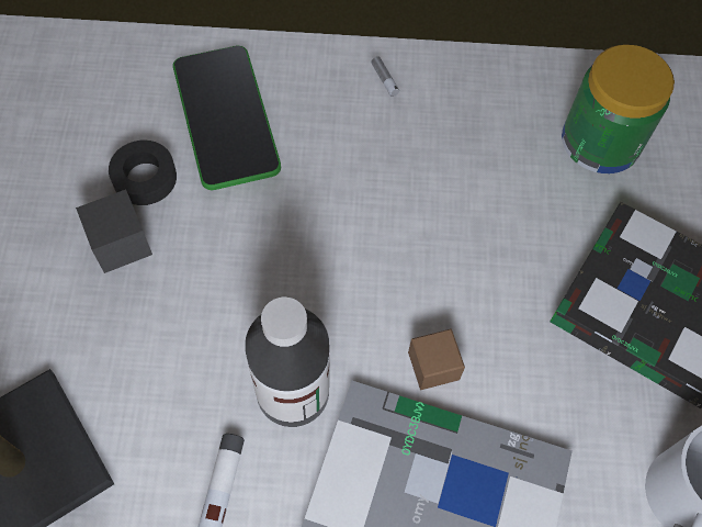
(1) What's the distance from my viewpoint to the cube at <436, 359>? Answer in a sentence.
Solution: The estimated depth of the cube at <436, 359> from the camera is 67.5 centimeters.
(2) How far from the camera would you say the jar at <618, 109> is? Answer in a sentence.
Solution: In this image, the depth of the jar at <618, 109> is roughly 71.4 centimeters.
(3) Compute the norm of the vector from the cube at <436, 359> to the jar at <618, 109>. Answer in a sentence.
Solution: The Euclidean distance from the cube at <436, 359> to the jar at <618, 109> measures 26.1 centimeters.
